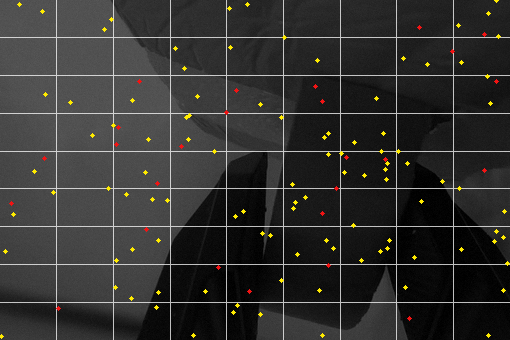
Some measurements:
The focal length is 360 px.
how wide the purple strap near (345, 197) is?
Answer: approx. 2.6 centimeters
